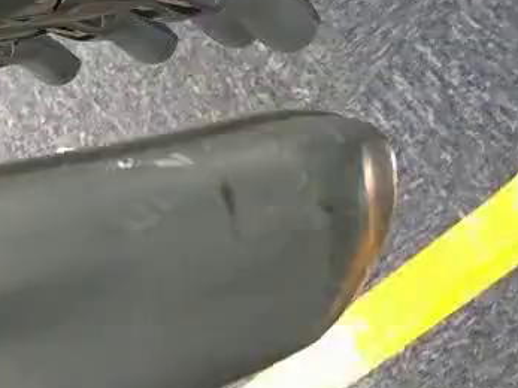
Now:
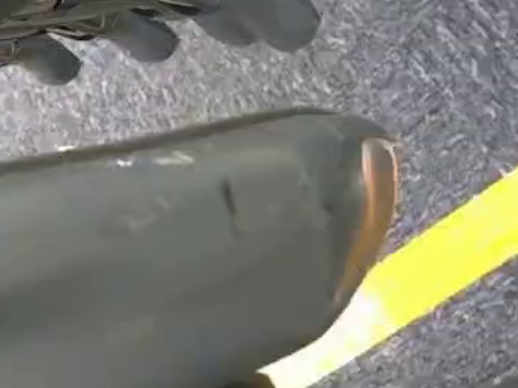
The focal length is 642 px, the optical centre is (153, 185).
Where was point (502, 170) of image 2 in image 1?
[460, 213]
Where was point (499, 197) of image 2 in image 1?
[459, 239]
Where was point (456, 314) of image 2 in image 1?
[424, 354]
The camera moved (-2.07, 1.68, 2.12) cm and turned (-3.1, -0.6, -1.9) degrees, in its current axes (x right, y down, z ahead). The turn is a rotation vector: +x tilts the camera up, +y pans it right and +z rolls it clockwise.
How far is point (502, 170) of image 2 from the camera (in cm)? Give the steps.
Same point in image 1: (460, 213)
Lens distortion: small
Without the rotation = (460, 213) rotated by (3.1, 0.6, 1.9) degrees = (467, 189)
Shift in x = 467 - 502 = -35 px
Pixels from centre = 467 - 153 = 314 px
Depth = (focal length * move right - pixels from centre * move ahead) / shift = (642 * (-2.07) - 314 * 2.12) / (-35) = (-1328.94 - 665.68) / (-35) = -1994.62 / (-35) = 57.0 cm
